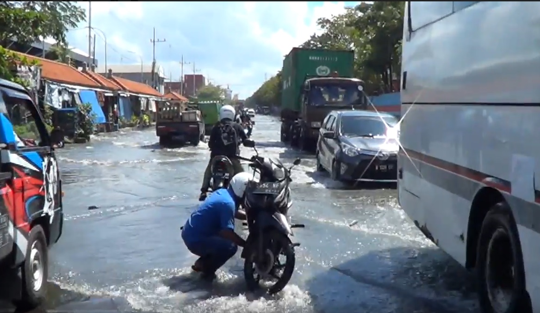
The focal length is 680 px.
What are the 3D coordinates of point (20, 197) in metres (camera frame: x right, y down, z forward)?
(-1.87, 0.30, 5.06)

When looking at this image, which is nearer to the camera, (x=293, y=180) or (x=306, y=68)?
(x=293, y=180)

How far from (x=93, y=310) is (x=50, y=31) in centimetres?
1437

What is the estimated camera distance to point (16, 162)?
5047 millimetres

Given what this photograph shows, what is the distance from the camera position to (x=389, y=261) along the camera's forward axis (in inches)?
302

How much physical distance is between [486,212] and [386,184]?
8943mm

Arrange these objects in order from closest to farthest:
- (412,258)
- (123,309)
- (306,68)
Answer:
(123,309), (412,258), (306,68)

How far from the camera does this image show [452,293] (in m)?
6.37

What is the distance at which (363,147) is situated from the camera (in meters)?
13.9

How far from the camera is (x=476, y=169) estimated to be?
5.17 metres

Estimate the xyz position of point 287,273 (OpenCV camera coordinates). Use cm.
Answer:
(15, 106, 612)

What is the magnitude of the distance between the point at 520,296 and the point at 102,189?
35.4ft

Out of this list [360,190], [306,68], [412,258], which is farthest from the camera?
[306,68]

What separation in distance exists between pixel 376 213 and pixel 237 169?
235cm

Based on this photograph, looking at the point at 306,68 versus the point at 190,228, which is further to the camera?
the point at 306,68

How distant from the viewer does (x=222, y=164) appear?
33.9 feet

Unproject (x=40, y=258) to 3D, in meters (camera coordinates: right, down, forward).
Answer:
(-1.96, 0.87, 5.79)

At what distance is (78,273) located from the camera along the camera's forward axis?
707 cm

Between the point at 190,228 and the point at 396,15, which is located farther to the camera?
the point at 396,15

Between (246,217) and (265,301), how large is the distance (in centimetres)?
99

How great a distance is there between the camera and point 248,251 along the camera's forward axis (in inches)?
251

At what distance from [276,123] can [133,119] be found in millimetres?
18532

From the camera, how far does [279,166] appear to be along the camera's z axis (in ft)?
22.4
